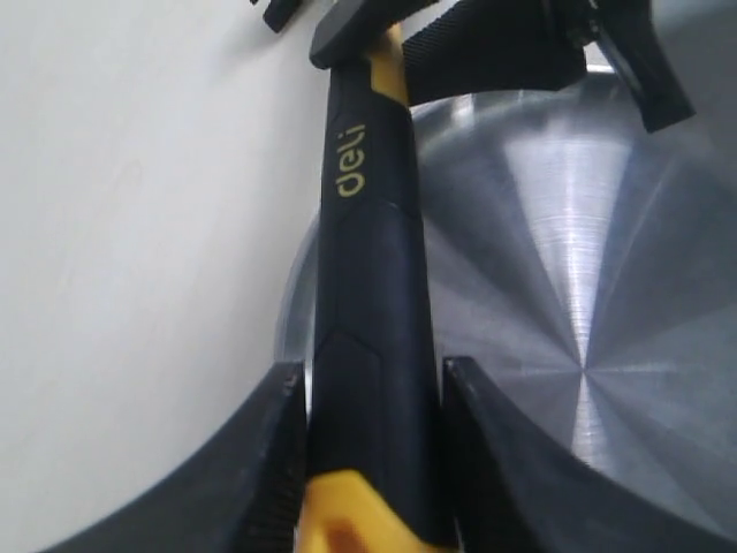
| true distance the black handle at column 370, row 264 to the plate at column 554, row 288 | 15.3 cm |
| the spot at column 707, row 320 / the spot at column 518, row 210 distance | 9.1 cm |
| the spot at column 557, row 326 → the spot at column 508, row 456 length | 17.8 cm |
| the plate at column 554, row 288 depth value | 24.4 cm |
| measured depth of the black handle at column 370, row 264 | 11.5 cm |
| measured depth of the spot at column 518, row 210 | 24.9 cm |
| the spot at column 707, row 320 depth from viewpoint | 24.2 cm |
